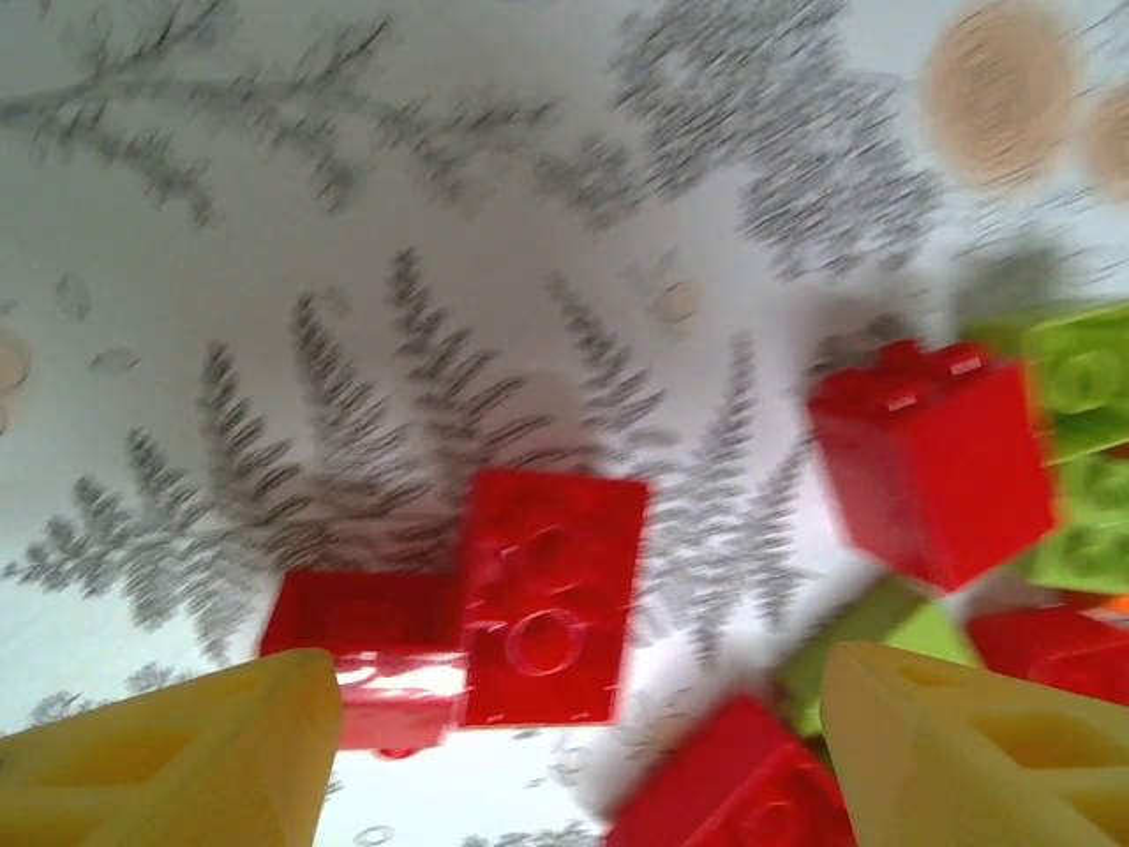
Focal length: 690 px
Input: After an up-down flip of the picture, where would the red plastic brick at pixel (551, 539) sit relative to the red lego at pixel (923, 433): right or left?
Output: left
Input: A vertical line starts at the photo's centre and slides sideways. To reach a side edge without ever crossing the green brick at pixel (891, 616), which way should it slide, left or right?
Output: left
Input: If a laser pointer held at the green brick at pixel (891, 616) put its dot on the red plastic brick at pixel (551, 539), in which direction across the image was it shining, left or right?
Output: left
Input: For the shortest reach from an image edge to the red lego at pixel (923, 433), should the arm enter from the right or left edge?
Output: right
